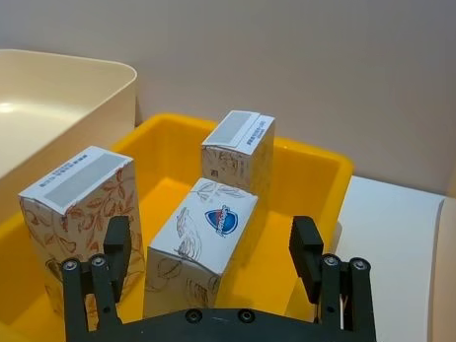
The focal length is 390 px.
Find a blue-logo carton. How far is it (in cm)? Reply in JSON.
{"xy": [205, 236], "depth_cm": 17.8}
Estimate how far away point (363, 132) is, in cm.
38.9
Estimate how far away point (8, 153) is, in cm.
44.3
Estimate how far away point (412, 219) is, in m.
0.35
